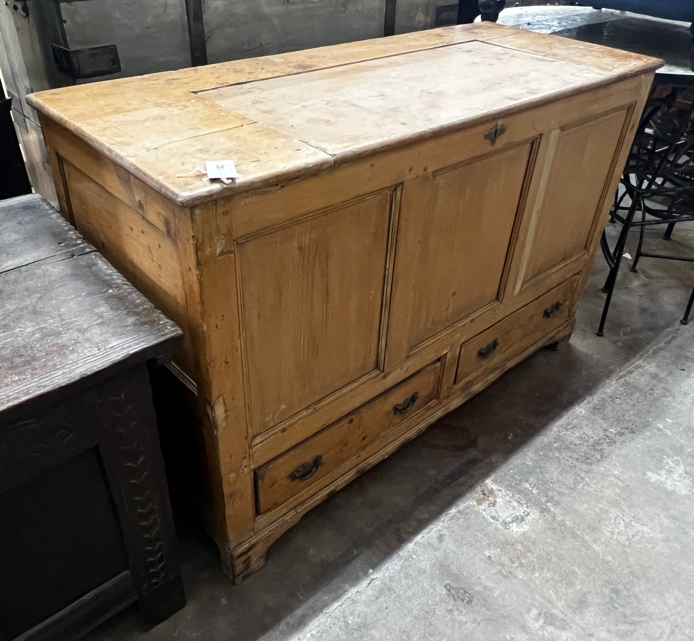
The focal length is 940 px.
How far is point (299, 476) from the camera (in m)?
2.099
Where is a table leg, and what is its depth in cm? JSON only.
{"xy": [140, 492], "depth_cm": 178.2}
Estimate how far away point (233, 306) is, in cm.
171.2
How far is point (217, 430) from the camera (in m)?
1.827
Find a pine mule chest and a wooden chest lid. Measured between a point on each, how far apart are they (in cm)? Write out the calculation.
Pine mule chest: at (345, 242), depth ≈ 184.1 cm
Wooden chest lid: at (325, 101), depth ≈ 193.6 cm
Gap across the image ≈ 30.1 cm
Depth gap = 193.6 - 184.1 = 9.5 cm
Distance = √(gap across the image² + depth gap²) = √(30.1² + 9.5²) = 31.6 cm
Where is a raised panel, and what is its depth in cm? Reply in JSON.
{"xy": [312, 305], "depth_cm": 186.9}
